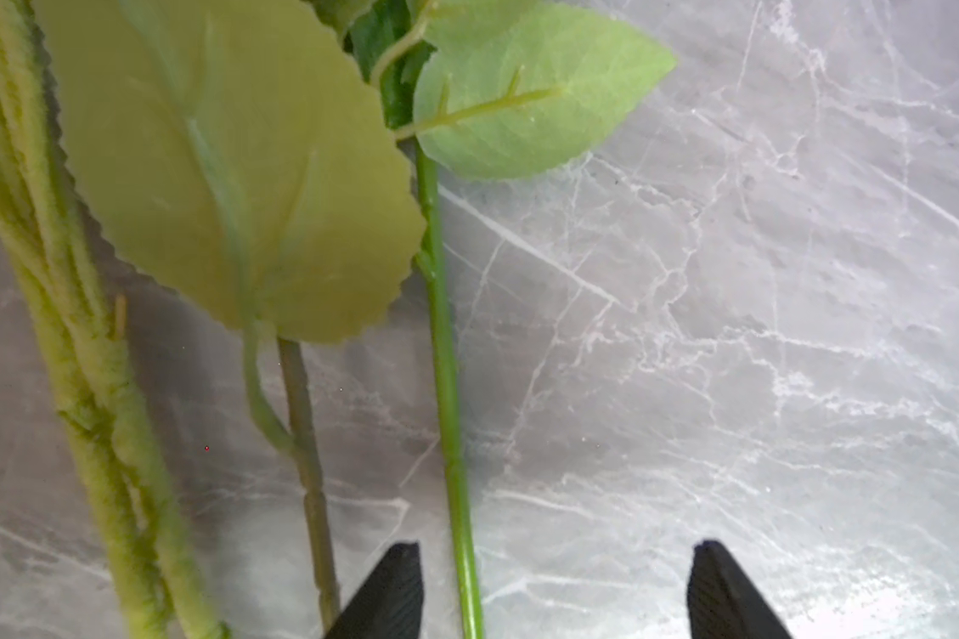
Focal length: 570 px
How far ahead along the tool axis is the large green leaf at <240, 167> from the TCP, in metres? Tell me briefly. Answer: Something like 0.04 meters.
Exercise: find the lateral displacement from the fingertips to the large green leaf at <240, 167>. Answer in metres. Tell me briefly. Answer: Close to 0.06 meters to the left.
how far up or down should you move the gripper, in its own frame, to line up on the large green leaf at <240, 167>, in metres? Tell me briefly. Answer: Just 0.05 meters up.
